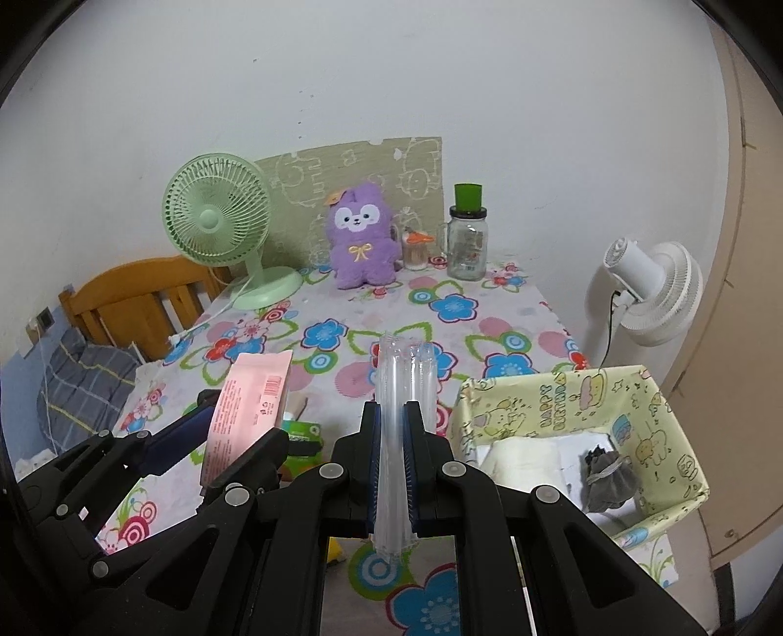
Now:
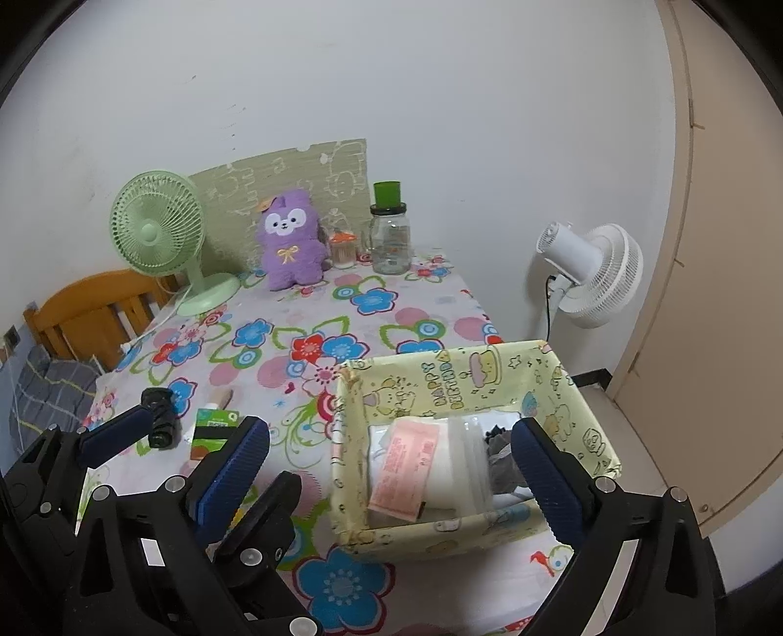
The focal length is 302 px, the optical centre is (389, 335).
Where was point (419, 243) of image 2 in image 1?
[491, 249]
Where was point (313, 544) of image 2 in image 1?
[410, 571]
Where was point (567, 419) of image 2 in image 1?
[663, 444]
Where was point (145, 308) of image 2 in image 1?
[193, 298]
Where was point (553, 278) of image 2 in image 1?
[618, 293]
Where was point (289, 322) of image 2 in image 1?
[365, 325]
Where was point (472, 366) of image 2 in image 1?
[583, 389]
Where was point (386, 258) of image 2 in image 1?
[462, 263]
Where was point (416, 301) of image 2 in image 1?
[498, 310]
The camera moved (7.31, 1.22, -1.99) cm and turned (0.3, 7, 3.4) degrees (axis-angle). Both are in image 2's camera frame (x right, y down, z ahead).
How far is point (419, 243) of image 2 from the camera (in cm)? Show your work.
Same point in image 1: (491, 249)
Lens distortion: too large to triangulate
Depth by eye ≈ 73.8 cm
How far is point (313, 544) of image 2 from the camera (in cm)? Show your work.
Same point in image 1: (410, 571)
Lens distortion: too large to triangulate
Depth by eye ≈ 21.6 cm
